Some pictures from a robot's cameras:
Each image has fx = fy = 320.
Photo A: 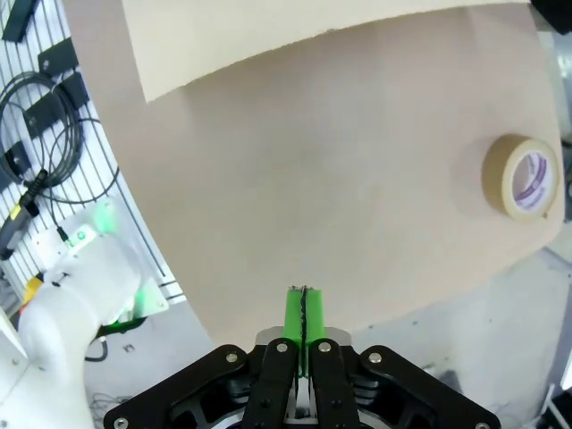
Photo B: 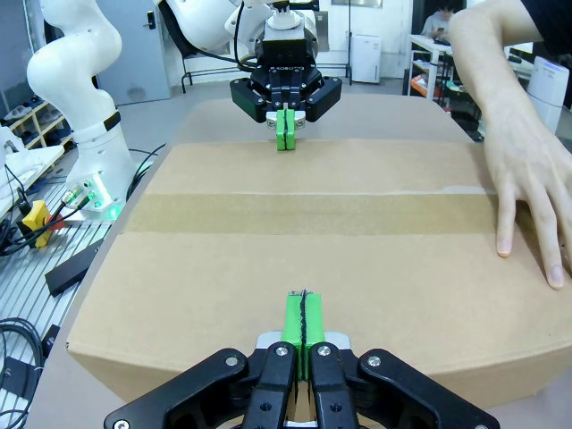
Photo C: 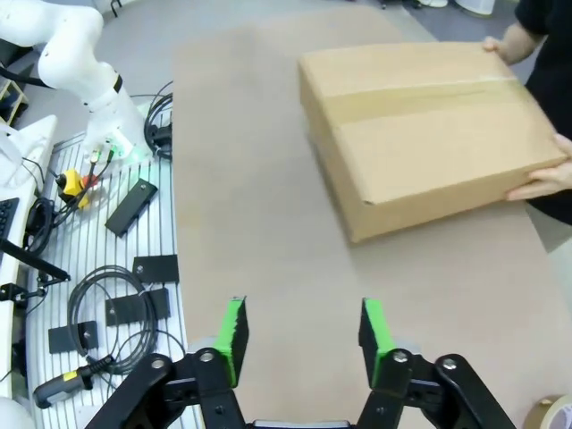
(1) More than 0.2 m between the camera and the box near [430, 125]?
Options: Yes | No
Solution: Yes
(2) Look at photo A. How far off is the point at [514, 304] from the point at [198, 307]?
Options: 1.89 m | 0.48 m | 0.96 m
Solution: 1.89 m
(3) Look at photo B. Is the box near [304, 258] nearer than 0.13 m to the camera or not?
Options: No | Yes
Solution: No
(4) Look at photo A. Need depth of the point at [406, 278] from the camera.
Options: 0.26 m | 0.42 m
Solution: 0.42 m
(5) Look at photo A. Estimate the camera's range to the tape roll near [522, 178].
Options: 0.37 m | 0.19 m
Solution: 0.37 m
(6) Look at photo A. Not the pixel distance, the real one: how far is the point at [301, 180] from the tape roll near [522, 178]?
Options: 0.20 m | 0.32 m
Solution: 0.32 m
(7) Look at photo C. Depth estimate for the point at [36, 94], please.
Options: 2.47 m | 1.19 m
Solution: 2.47 m
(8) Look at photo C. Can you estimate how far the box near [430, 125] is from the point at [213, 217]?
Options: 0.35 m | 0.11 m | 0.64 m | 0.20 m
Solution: 0.35 m
